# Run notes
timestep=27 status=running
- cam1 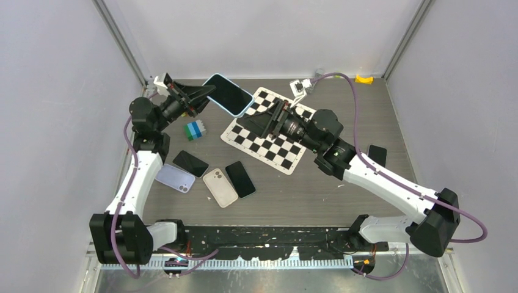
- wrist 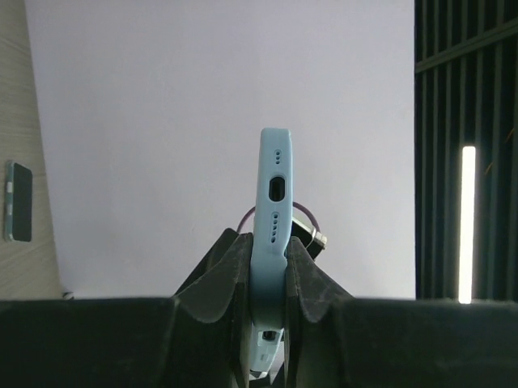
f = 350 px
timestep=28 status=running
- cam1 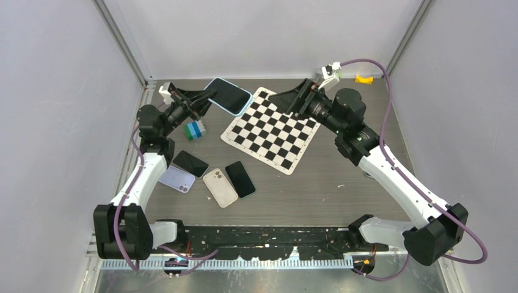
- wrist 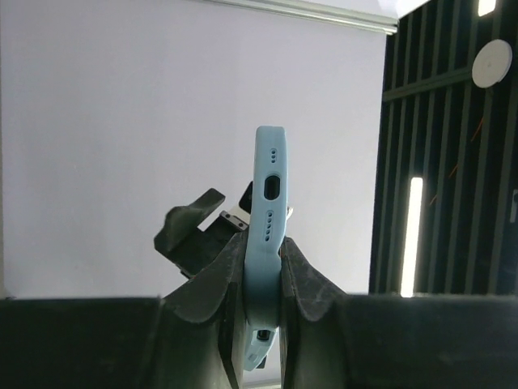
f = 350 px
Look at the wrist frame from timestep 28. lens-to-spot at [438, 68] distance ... 231.6cm
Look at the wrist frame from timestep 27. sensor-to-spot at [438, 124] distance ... 262.4cm
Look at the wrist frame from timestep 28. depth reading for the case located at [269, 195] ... 12.8cm
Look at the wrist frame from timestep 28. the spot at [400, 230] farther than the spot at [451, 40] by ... 53.5cm
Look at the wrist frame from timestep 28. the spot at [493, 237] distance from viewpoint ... 189.8cm
